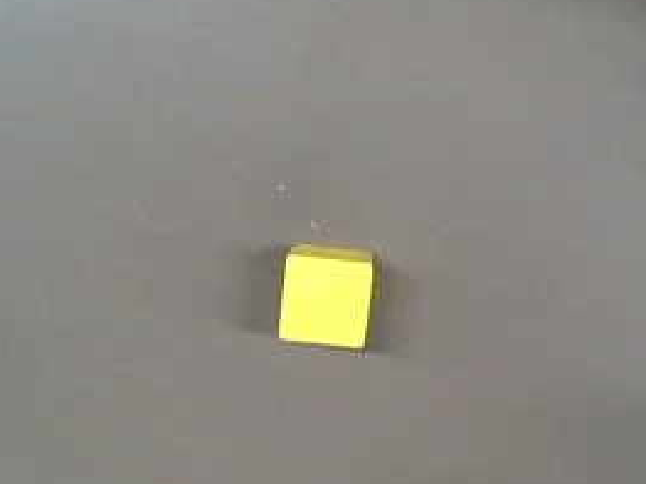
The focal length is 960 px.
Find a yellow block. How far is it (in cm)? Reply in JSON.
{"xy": [326, 307], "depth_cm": 53.5}
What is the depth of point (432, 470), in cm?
60.0
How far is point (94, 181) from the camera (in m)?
0.58
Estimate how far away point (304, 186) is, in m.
0.58
